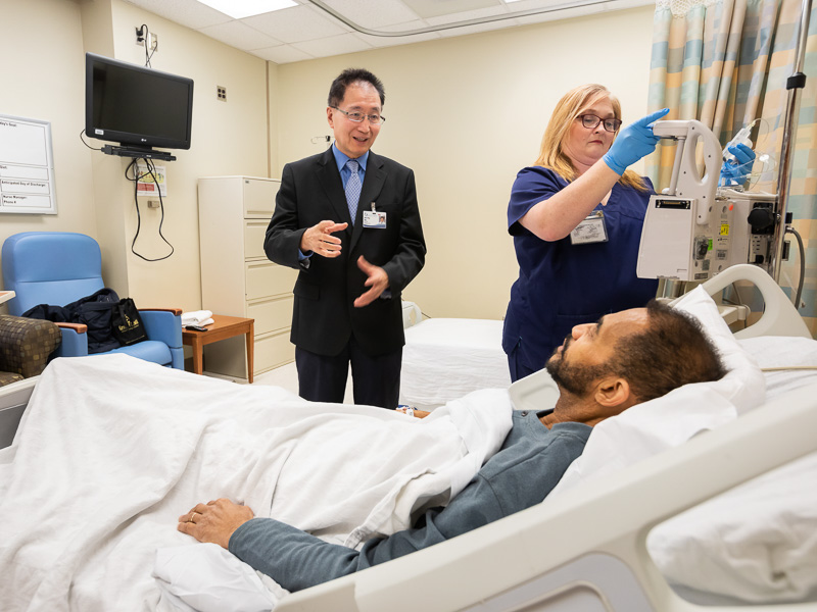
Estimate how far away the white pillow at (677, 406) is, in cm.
69.8
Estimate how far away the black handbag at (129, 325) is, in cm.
318.3
